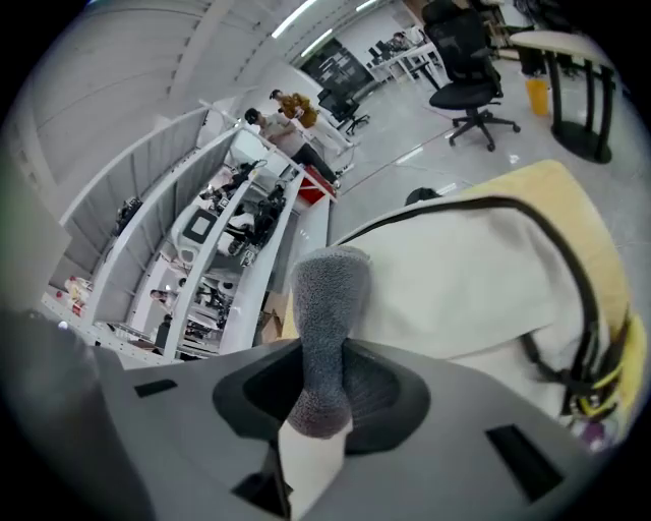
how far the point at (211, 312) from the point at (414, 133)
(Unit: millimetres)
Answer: Around 4533 mm
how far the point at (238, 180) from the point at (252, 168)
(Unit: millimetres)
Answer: Around 202 mm
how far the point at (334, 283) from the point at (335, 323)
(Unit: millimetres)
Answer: Around 26 mm
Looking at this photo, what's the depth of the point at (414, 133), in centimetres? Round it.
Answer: Around 138 cm
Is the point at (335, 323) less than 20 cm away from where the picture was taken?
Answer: Yes
